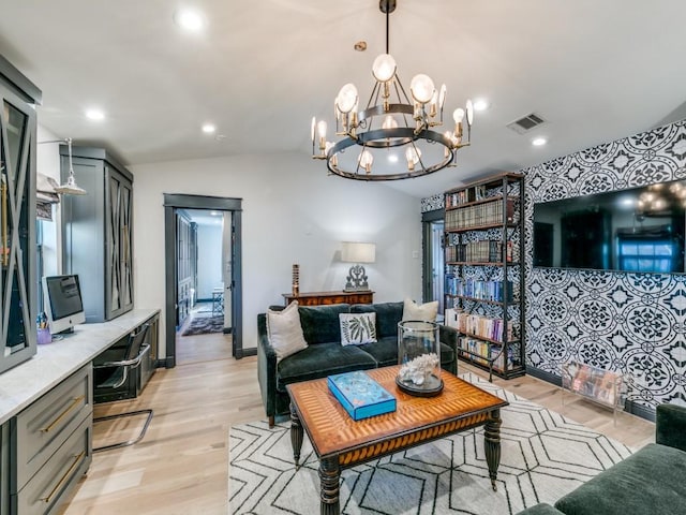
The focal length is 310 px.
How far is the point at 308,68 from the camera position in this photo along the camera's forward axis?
2.43 meters

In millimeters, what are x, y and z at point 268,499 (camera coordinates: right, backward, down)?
(-441, -1827, 1432)

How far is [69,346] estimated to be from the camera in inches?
90.4

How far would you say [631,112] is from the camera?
8.07 ft

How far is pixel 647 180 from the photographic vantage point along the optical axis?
2674 mm

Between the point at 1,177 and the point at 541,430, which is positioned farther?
the point at 541,430

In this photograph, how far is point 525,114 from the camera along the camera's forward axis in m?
2.72

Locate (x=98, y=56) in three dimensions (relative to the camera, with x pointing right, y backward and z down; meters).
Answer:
(-1.51, -1.90, -1.24)

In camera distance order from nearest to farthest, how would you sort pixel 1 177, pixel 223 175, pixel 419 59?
pixel 1 177, pixel 419 59, pixel 223 175

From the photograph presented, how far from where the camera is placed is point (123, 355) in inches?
107

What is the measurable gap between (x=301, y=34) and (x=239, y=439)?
9.77 feet

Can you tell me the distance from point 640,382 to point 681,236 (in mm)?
1333

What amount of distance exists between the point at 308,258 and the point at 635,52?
13.2 ft

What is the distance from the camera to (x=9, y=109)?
177 centimetres

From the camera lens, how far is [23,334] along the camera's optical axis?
1878 millimetres

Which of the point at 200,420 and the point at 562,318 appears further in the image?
the point at 562,318

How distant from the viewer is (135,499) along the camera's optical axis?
1.84 m

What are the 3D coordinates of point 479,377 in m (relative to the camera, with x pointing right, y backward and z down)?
(1.64, -3.70, 1.43)

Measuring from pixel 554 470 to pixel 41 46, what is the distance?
408 cm

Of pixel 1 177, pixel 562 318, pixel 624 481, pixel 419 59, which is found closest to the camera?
pixel 624 481

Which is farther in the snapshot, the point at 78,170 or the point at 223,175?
the point at 223,175

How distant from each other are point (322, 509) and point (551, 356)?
10.6 ft

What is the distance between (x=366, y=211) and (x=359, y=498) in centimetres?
412
